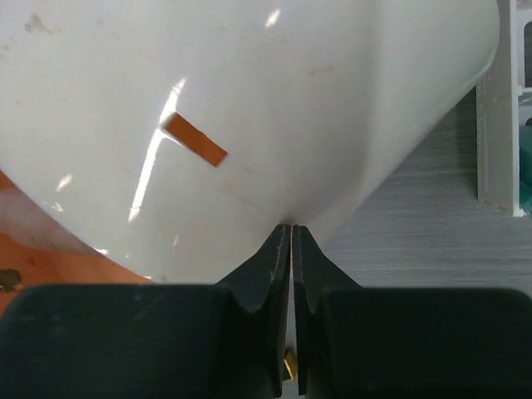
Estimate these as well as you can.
Q: State the lateral offset of the cream drum located at <276, 86> with respect to the gripper tips. Use a full sentence.
A: The lateral offset of the cream drum located at <276, 86> from the gripper fingertips is 0.4 cm to the left.
Q: How much further along its pointing direction must the tool tip go to reach the level of the cream drum located at <276, 86>? Use a full sentence.
A: Depth-wise, along the approach, the cream drum located at <276, 86> lies in front of the fingers by 3.0 cm.
